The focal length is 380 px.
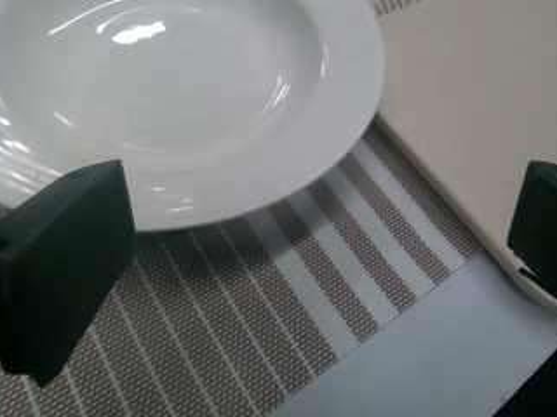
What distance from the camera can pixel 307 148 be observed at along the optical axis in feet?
0.526

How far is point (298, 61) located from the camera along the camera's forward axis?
0.670ft

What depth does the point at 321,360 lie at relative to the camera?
15.1 cm

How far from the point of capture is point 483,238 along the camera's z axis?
17.6cm

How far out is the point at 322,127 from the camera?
0.547 feet

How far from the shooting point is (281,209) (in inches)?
7.09

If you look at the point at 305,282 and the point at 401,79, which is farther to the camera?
the point at 401,79

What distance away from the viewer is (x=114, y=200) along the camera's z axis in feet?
0.264

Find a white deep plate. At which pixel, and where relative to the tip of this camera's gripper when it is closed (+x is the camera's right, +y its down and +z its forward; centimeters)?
[164,96], offset (-6.8, -5.3, 8.9)

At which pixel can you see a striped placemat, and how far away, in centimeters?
(234, 320), 15.5 centimeters

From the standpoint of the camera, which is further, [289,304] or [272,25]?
[272,25]

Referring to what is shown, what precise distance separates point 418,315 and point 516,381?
0.160ft

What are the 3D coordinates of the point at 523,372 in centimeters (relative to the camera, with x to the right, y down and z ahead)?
(10.6, 7.1, 15.7)

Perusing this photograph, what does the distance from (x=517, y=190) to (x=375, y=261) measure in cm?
9.3

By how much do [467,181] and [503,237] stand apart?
3.4 cm

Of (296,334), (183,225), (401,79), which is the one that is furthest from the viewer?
(401,79)

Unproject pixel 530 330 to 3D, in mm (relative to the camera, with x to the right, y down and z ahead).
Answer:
(115, 56, 165)

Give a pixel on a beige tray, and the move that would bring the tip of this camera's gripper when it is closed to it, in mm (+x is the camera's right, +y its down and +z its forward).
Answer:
(503, 105), offset (127, -58, 114)

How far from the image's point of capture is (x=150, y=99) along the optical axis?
0.195 meters

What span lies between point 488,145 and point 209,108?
15.5 cm
